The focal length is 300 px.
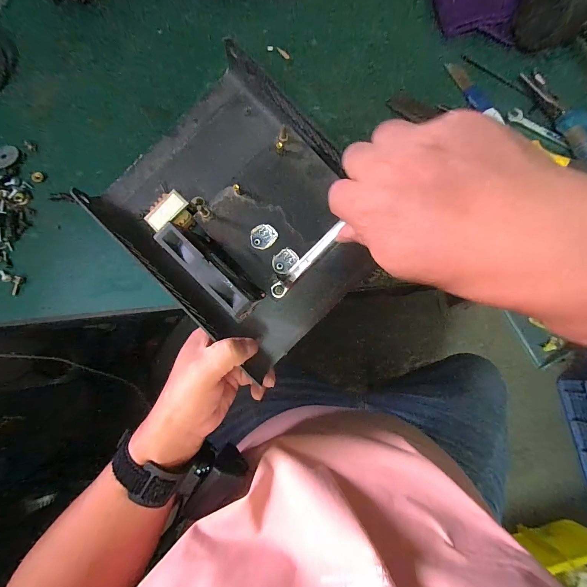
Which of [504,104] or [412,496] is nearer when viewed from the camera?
[412,496]

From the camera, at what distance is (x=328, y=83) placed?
34.3 centimetres

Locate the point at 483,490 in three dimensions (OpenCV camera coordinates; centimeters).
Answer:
(26.9, 27.9, 42.8)

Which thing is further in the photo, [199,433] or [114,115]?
[114,115]

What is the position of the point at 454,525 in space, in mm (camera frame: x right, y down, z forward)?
(125, 181, 234)

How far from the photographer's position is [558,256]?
0.365 ft

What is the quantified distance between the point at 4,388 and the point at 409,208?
1.014 meters

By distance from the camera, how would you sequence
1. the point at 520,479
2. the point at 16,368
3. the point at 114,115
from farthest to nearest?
1. the point at 520,479
2. the point at 16,368
3. the point at 114,115

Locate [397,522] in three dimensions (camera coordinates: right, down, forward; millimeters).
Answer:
(81, 179, 235)

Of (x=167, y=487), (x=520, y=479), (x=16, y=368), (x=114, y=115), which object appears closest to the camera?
(x=167, y=487)

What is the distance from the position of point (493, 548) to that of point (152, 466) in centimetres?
26.0

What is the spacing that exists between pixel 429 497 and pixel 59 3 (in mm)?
661

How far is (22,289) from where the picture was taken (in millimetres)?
275

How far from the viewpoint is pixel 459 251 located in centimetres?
13.0

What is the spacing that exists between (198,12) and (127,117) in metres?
0.167

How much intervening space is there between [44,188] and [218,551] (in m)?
0.364

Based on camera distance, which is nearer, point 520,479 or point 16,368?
point 16,368

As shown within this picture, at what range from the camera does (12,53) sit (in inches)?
13.12

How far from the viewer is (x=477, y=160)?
13.0 cm

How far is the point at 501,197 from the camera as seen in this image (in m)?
0.121

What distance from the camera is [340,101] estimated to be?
0.337 m

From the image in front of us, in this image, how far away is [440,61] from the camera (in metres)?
0.349

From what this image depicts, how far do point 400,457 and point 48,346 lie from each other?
35.55 inches
